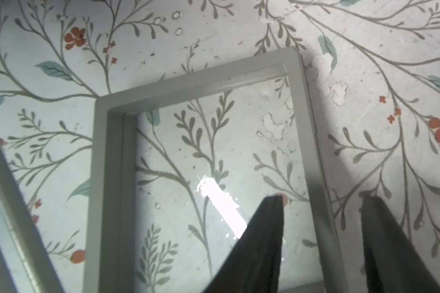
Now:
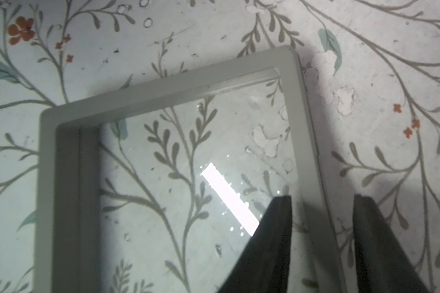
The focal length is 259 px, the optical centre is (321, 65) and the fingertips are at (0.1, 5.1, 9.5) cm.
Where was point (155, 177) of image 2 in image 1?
[181, 156]
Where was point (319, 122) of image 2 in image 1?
[318, 111]
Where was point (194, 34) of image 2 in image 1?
[217, 40]
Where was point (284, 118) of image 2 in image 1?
[289, 108]
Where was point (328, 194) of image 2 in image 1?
[325, 170]
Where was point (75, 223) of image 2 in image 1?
[117, 190]
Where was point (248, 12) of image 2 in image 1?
[261, 23]
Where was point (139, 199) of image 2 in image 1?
[168, 174]
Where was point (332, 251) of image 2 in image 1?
[329, 216]
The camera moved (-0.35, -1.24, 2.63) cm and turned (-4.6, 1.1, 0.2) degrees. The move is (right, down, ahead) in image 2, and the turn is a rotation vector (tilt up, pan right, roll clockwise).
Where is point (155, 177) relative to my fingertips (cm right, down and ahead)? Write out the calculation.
In image 1: (181, 156)
Lens distortion: small
Without the rotation = (181, 156) rotated by (4.6, -1.1, -0.2) degrees = (178, 135)
Disparity in y = 135 − 177 = -42 px
Pixels from centre = 135 − 65 = 70 px
Depth = (focal length × move down − pixels from centre × move ahead) / disparity = (259 × (-1.24) − 70 × 2.63) / (-42) = (-321.16 − 184.1) / (-42) = -505.26 / (-42) = 12.0 cm
Right of the camera ≈ -7.7 cm
Down from the camera ≈ 4.9 cm
Offset = (right, down, depth) − fingertips = (-7.7, 4.9, 12.0) − (0.1, 5.1, 9.5) = (-7.8, -0.2, 2.5) cm
If I closed now, would that point be between the fingertips? no
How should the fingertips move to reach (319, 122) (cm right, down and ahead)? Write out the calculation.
In image 1: (318, 111)
Lens distortion: small
Without the rotation = (318, 111) rotated by (4.6, -1.1, -0.2) degrees = (313, 90)
Disparity in y = 90 − 122 = -32 px
Pixels from centre = 90 − 65 = 25 px
Depth = (focal length × move down − pixels from centre × move ahead) / disparity = (259 × (-1.24) − 25 × 2.63) / (-32) = (-321.16 − 65.75) / (-32) = -386.91 / (-32) = 12.1 cm
Right of the camera ≈ -0.1 cm
Down from the camera ≈ 2.5 cm
Offset = (right, down, depth) − fingertips = (-0.1, 2.5, 12.1) − (0.1, 5.1, 9.5) = (-0.2, -2.6, 2.6) cm
If I closed now, would that point be between the fingertips? no
